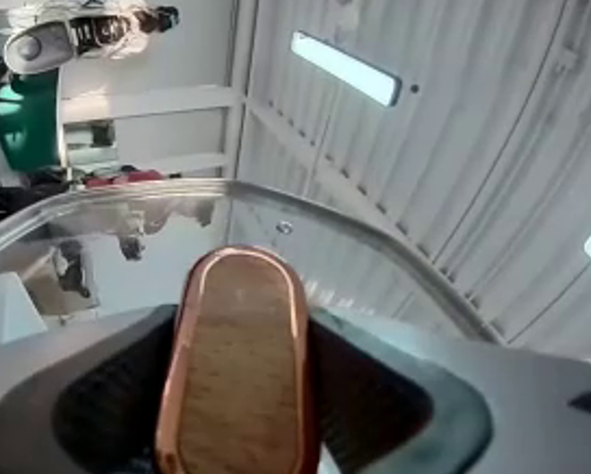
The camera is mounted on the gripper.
<question>i need the depth for the surface at (166,135)
Measure in meters. Format: JSON</question>
<answer>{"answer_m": 3.59}</answer>
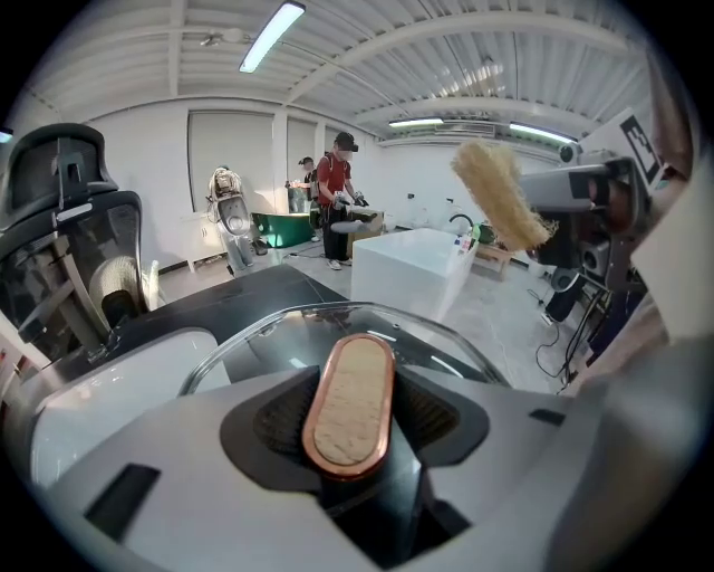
<question>i need the depth for the surface at (243,293)
Measure in meters. Format: JSON</question>
<answer>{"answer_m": 0.27}</answer>
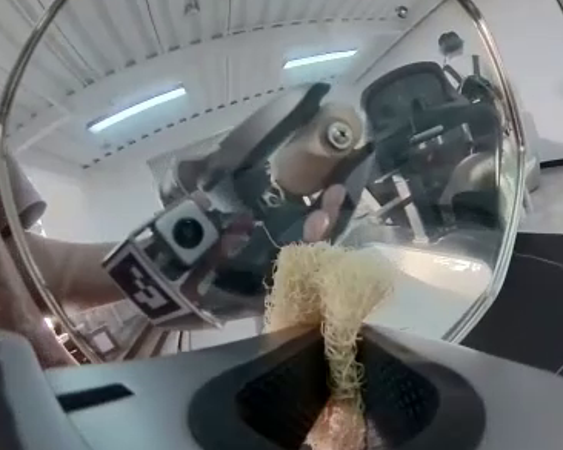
<question>i need the depth for the surface at (185,68)
Measure in meters. Format: JSON</question>
<answer>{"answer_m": 2.39}</answer>
